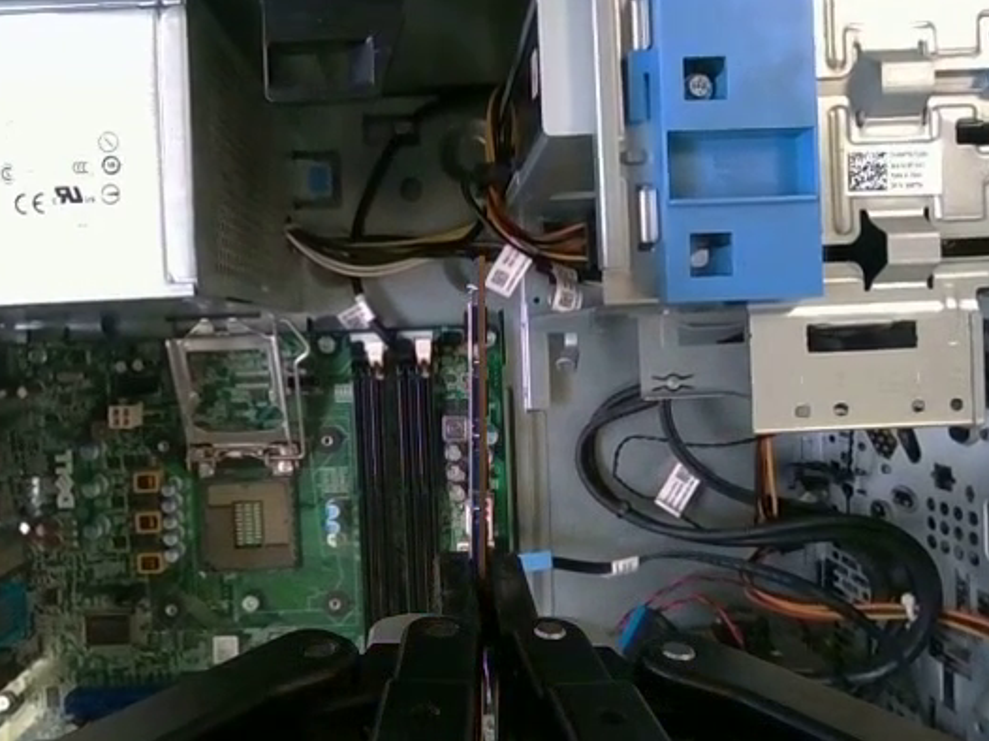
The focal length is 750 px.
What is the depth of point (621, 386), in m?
0.348
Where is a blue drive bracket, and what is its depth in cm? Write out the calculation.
Location: (724, 130)
Edges: (629, 137), (817, 131)
Span in pixels = √((817 - 629)² + (137 - 131)²) = 188 px
True span ≈ 4.5 cm
Depth = focal length × true span / span in pixels = 750 × 4.5 / 188 = 18.0 cm
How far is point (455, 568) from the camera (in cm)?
15.0
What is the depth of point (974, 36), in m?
0.189
